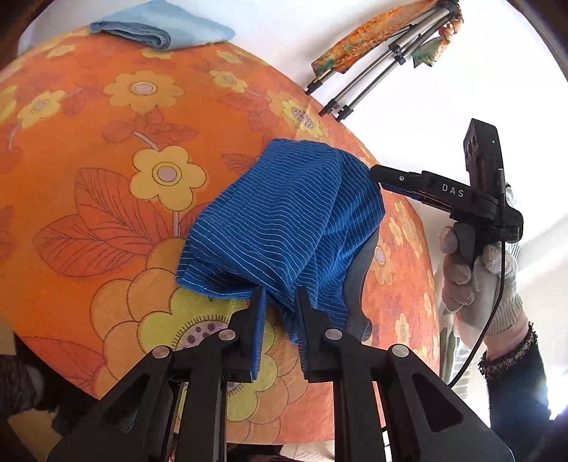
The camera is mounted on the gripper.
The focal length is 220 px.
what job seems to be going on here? folding or arranging a garment
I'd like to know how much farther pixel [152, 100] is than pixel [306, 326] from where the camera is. Along the optical axis, pixel [152, 100] is offset behind pixel [306, 326] by 9.7 cm.
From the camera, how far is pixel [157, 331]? The camera sees pixel [157, 331] at a depth of 11.4 cm.
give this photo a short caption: grippers handling blue striped fabric on a floral tablecloth
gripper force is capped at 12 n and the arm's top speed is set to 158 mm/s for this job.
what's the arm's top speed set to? the arm's top speed is set to 158 mm/s.
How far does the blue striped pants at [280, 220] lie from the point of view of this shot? The photo places the blue striped pants at [280, 220] at a depth of 16.1 cm.
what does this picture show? a black gripper and another gripper held by a gloved hand are around a blue striped piece of clothing on an orange floral tablecloth, with a folded light blue cloth nearby.
